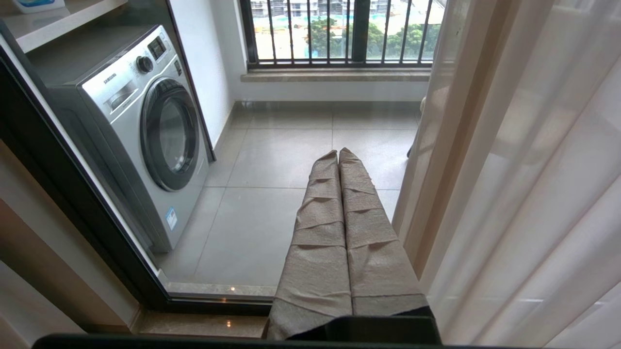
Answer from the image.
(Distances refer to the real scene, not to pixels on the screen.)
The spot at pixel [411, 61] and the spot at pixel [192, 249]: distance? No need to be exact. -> Roughly 5 ft.
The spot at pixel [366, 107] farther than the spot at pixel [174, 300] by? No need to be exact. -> Roughly 3 ft.
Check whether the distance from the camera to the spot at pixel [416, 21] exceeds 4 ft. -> Yes.
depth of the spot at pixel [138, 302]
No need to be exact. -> Roughly 4 ft.
